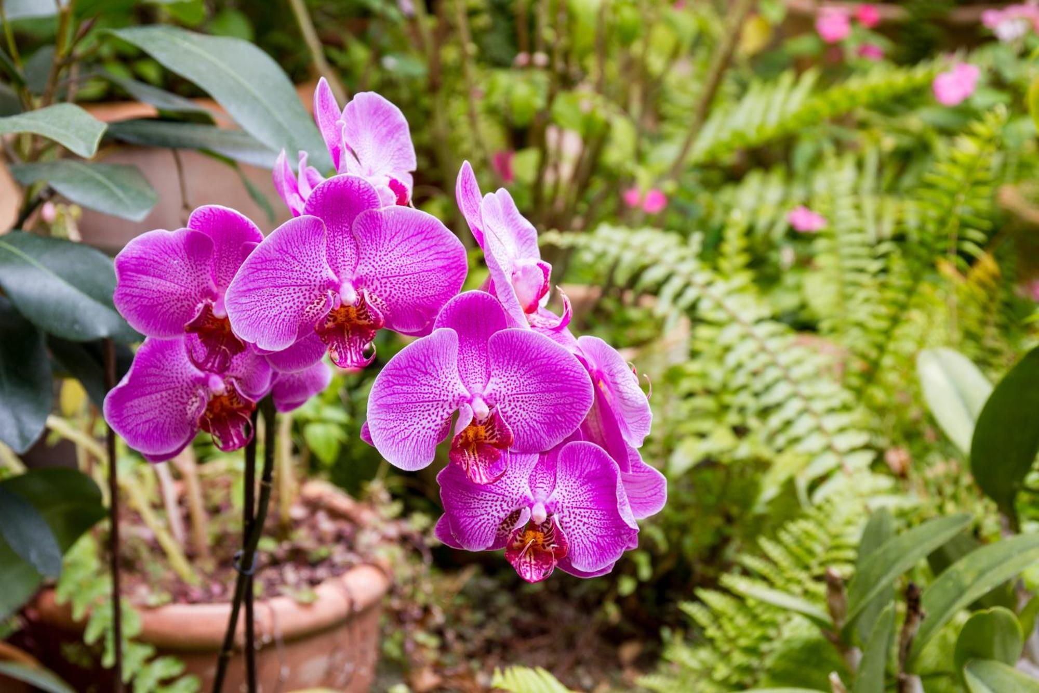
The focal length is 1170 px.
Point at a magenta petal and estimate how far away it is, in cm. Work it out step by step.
Position in the image: (415, 400)
Endpoints: (391, 463), (441, 330)
Size in the image = sqrt((441 - 391)^2 + (463 - 330)^2) = 142 px
True size ≈ 5.8 cm
Distance from the camera = focal length * true size / size in the image = 1170 * 5.8 / 142 = 47.8 cm
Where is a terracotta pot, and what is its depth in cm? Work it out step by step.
Position in the image: (279, 637)
Endpoints: (36, 640), (376, 633)
Size in the image = sqrt((376 - 36)^2 + (640 - 633)^2) = 340 px
True size ≈ 27.2 cm
Distance from the camera = focal length * true size / size in the image = 1170 * 27.2 / 340 = 93.6 cm
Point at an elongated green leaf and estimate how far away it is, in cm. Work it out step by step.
Position in the image: (237, 85)
Endpoints: (112, 30), (330, 159)
Size in the image = sqrt((330 - 112)^2 + (159 - 30)^2) = 253 px
True size ≈ 14.5 cm
Distance from the camera = focal length * true size / size in the image = 1170 * 14.5 / 253 = 67.1 cm
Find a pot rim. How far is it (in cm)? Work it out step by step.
Position in the image: (267, 613)
Endpoints: (39, 619), (379, 600)
Size in the image = sqrt((379 - 39)^2 + (619 - 600)^2) = 341 px
True size ≈ 26.6 cm
Distance from the camera = focal length * true size / size in the image = 1170 * 26.6 / 341 = 91.3 cm
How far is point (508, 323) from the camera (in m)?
0.49
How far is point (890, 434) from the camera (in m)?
1.13
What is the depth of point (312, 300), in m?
0.50
